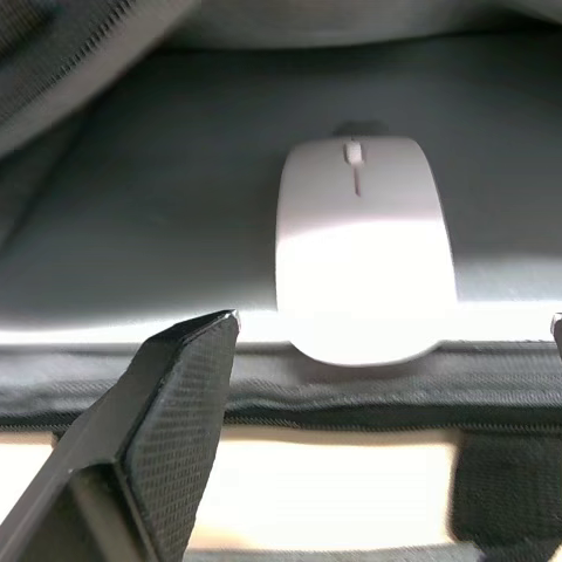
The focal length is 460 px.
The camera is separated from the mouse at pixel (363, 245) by 13 centimetres.
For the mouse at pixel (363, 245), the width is 5 centimetres.
